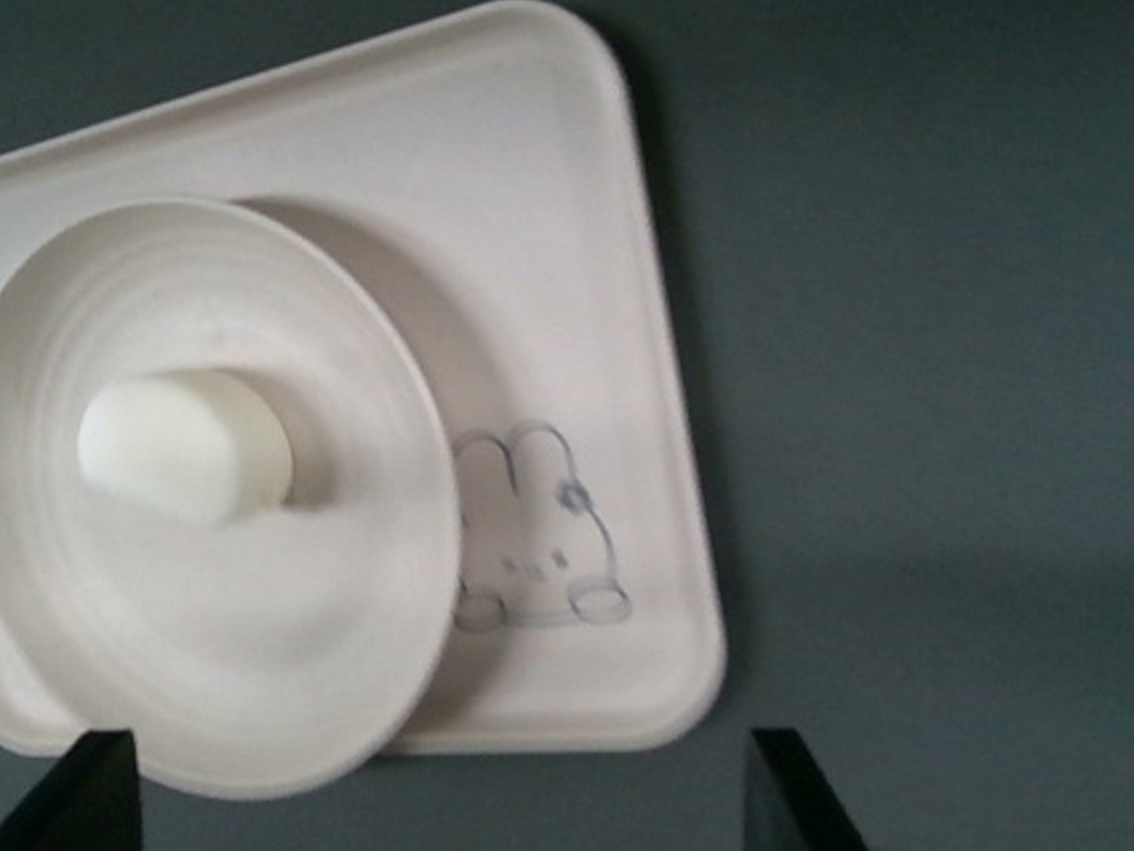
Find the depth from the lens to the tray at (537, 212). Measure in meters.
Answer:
That's 0.301 m.
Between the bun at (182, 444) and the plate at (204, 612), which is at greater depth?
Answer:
The plate is the more distant one.
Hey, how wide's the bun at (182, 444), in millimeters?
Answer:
Close to 65 mm.
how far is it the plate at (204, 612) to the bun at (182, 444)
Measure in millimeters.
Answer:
The distance is about 81 mm.
